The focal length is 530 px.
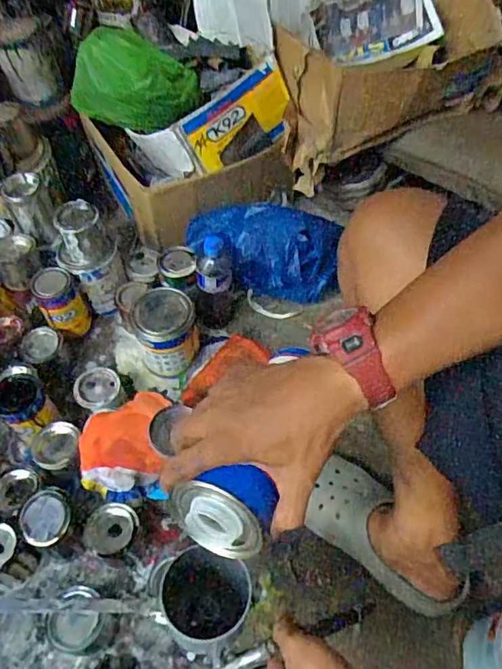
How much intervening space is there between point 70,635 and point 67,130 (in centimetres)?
97.2

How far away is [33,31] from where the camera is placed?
1147 mm

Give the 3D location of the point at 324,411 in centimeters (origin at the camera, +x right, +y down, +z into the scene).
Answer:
(5.4, 5.7, 38.9)

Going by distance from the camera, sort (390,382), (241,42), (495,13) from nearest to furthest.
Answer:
(390,382)
(495,13)
(241,42)

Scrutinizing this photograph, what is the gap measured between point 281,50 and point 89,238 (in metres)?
0.45

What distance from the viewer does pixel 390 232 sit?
0.49m

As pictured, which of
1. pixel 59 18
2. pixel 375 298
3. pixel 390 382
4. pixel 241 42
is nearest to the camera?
pixel 390 382

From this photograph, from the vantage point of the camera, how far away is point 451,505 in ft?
1.89

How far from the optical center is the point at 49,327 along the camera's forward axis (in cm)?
91.7

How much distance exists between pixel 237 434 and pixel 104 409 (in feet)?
1.54

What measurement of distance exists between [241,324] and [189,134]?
35.2 centimetres

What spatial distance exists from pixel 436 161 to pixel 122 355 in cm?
65.4

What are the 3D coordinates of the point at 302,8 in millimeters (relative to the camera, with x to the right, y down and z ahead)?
(101, -640, 1031)

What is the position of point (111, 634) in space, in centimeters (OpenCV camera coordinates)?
(-18.4, 39.8, 69.7)

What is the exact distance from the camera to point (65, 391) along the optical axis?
34.68 inches

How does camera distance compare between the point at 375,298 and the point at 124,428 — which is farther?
the point at 124,428

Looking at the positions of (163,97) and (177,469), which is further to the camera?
(163,97)

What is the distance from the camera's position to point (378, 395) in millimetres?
391

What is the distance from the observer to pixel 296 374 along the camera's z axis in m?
0.40

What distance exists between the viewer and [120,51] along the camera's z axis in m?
0.87

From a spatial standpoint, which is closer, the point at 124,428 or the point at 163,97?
the point at 124,428

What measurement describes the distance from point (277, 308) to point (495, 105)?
1.822 ft

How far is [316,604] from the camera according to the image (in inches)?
28.42
